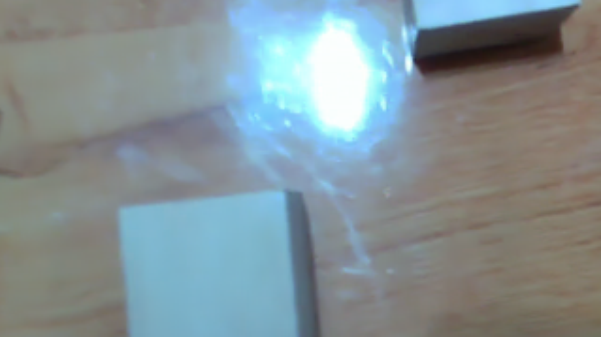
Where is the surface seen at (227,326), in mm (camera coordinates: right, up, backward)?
(-25, -55, -296)

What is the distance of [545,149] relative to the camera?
0.347 metres

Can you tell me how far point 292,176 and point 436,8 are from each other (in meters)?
0.098

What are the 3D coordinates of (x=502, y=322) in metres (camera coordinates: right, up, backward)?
(0.084, -0.064, -0.346)

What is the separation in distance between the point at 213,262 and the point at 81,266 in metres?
0.088

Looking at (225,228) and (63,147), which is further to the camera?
(63,147)

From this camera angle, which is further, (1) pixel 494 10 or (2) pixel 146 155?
(2) pixel 146 155

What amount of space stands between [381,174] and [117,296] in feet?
0.393

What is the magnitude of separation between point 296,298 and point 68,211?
115 mm

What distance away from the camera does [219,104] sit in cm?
36.0

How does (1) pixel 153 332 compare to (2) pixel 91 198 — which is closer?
(1) pixel 153 332

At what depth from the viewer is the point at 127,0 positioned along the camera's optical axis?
0.366 meters

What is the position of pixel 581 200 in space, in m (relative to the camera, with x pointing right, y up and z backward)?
(0.117, -0.013, -0.345)

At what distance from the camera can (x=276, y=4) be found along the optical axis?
36.0 centimetres

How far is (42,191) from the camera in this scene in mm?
365

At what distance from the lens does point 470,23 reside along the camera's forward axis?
11.68 inches

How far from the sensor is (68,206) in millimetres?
364

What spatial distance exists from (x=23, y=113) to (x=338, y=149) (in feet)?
0.426

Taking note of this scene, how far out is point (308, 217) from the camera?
35.6cm

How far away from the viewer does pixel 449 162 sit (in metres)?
0.351
